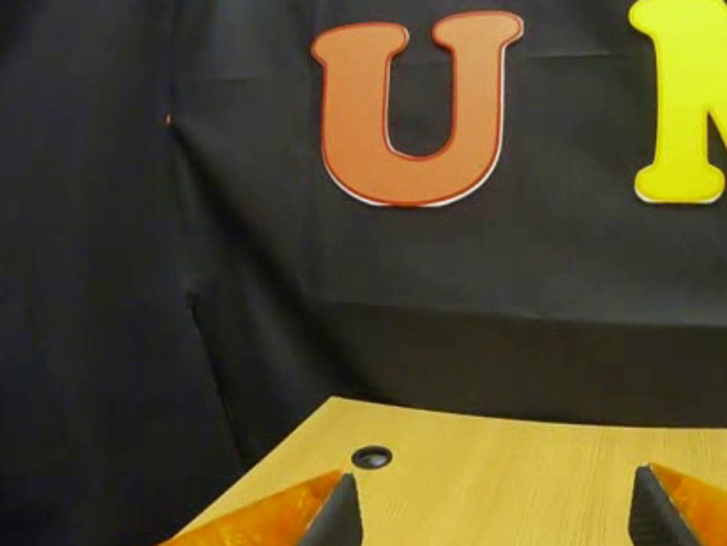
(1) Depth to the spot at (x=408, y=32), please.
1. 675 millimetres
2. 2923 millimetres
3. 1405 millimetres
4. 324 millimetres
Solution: 1.
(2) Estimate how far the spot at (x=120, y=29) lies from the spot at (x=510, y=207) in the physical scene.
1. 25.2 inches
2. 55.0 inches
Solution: 1.
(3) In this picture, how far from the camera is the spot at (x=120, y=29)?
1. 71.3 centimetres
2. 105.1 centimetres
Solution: 1.
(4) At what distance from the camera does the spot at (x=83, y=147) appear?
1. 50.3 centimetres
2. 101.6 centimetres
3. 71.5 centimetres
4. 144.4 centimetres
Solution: 3.
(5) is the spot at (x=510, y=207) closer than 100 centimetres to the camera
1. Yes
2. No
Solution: 1.
